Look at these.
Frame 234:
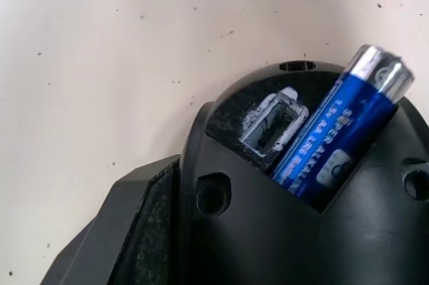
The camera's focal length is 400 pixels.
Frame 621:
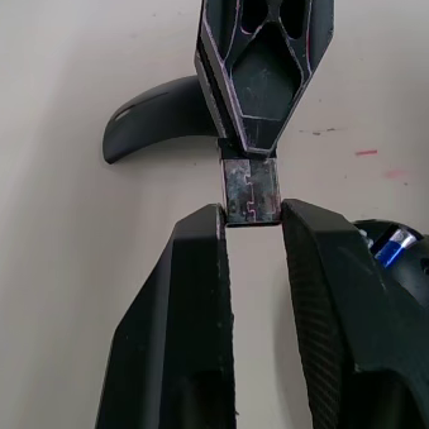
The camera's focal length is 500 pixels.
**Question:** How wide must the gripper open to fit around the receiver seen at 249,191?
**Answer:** 1.1 centimetres.

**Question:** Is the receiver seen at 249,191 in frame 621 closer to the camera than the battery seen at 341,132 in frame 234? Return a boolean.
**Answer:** False

